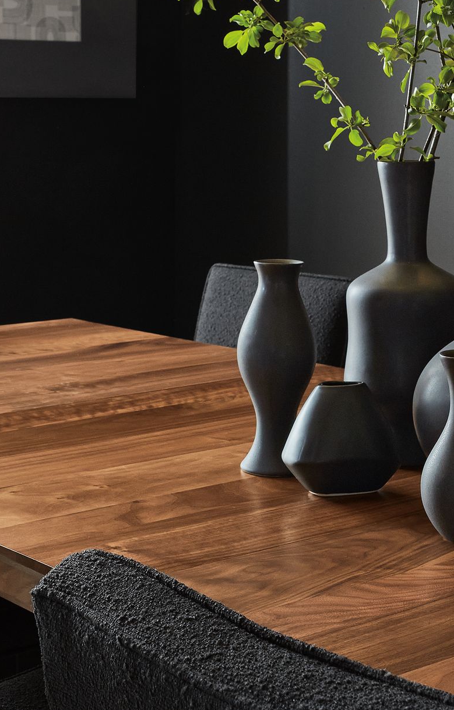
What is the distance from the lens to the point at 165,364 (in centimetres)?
252

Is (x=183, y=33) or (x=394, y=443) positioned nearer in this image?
(x=394, y=443)

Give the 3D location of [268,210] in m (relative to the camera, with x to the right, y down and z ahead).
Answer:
(0.15, -0.50, 5.03)

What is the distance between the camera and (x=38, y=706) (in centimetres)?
164

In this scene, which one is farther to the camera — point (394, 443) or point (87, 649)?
point (394, 443)

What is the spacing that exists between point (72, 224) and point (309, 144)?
2.88ft

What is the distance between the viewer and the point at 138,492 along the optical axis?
5.34 feet

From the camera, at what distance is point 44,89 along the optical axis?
4.88 meters

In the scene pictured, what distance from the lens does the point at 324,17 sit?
475 cm

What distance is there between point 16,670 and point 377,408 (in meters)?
0.75

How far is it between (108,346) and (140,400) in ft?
1.83

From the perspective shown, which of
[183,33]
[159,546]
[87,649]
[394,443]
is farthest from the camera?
[183,33]

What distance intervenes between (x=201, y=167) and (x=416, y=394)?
3726 millimetres

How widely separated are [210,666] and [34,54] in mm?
4358

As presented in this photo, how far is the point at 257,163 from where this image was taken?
5042 millimetres

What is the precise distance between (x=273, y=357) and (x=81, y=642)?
0.95m

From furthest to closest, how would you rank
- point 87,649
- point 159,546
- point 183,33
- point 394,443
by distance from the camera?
point 183,33 → point 394,443 → point 159,546 → point 87,649

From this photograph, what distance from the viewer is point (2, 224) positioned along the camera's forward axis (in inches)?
191

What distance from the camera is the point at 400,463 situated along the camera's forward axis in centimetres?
178

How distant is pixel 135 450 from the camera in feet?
6.04

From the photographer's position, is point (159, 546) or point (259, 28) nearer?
point (159, 546)

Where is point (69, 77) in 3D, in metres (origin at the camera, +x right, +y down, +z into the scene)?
(-0.54, -0.95, 4.94)

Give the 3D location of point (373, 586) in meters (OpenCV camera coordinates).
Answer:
(0.13, 0.21, 1.31)
